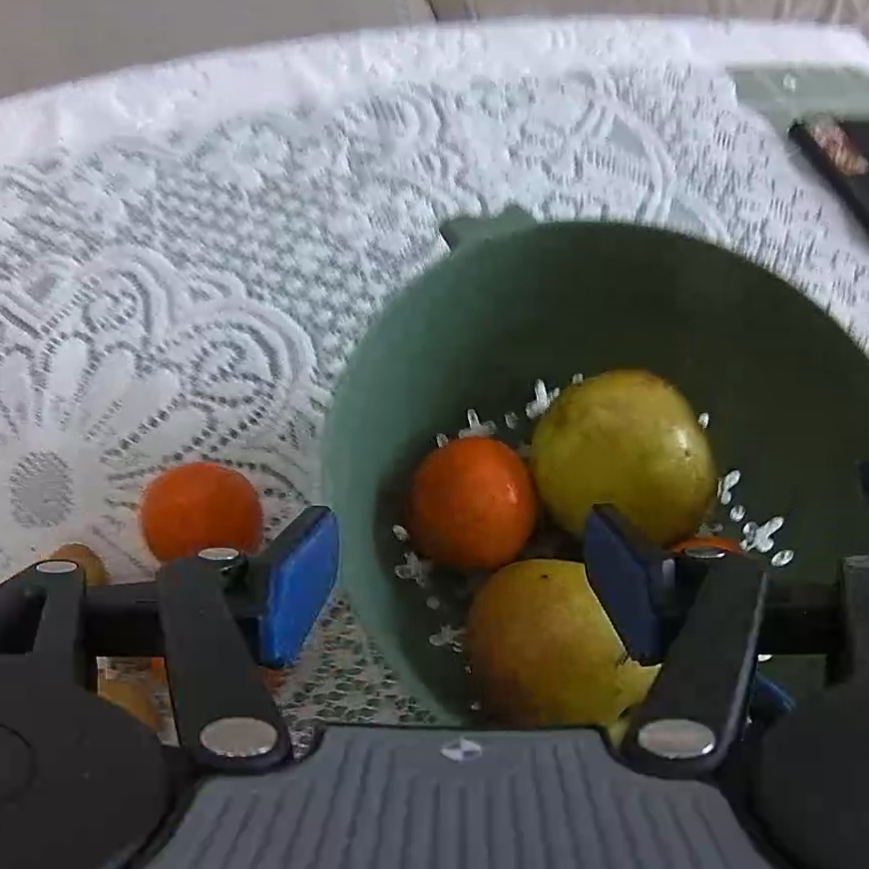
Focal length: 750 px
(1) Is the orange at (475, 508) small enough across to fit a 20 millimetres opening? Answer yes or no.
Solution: no
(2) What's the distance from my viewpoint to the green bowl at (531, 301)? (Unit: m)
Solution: 0.268 metres
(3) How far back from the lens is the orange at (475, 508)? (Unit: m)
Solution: 0.237 metres
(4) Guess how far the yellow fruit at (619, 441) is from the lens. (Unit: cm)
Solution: 23.6 centimetres
